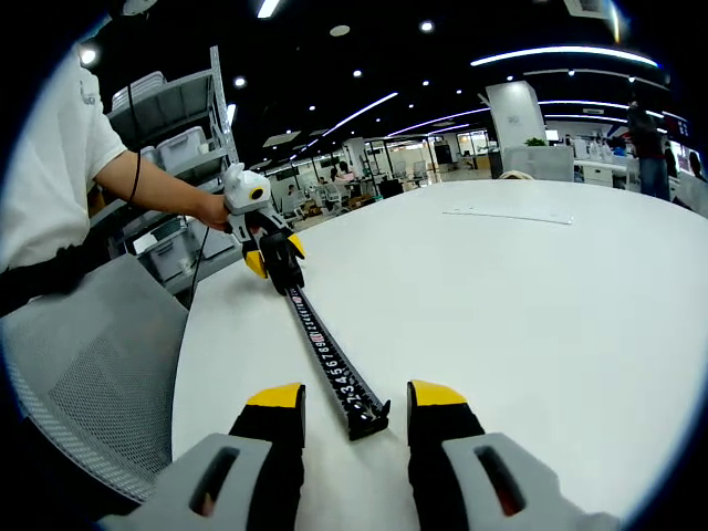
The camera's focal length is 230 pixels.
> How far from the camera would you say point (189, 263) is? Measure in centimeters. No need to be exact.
Point (189, 263) sits about 109 cm away.
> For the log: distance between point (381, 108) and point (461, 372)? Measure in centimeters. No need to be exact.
Looks like 610 cm.
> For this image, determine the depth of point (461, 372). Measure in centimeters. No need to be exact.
The depth is 13 cm.
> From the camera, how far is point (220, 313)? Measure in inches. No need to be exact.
Roughly 13 in.
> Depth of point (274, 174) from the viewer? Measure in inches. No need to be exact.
The camera is 202 in from point (274, 174).
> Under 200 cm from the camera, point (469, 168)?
No
